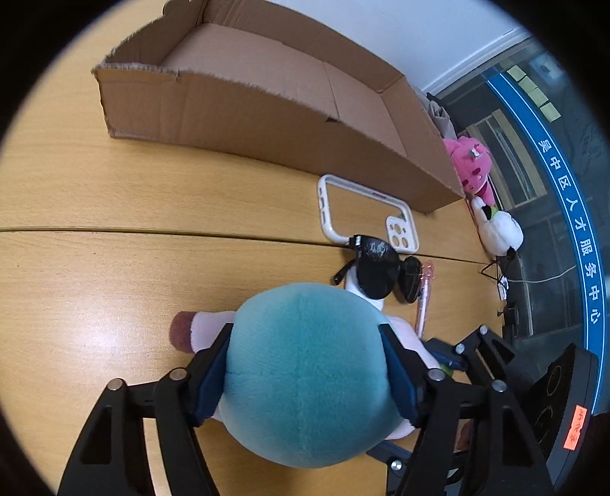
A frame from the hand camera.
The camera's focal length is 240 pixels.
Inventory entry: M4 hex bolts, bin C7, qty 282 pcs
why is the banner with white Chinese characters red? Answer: It isn't red, it's blue.
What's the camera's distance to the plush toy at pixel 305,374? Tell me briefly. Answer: 8.0 centimeters or so.
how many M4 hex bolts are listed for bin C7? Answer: The entry lists 282 pcs of M4 hex bolts in bin C7.
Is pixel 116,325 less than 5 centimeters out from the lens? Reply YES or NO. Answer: NO
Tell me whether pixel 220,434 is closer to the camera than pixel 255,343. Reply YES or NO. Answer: NO
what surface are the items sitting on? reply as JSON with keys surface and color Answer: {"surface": "wooden table", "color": "light brown"}
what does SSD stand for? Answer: Solid-state drive
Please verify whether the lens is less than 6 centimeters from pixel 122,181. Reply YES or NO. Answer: NO
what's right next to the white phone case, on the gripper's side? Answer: A pair of dark sunglasses is right next to the phone case.
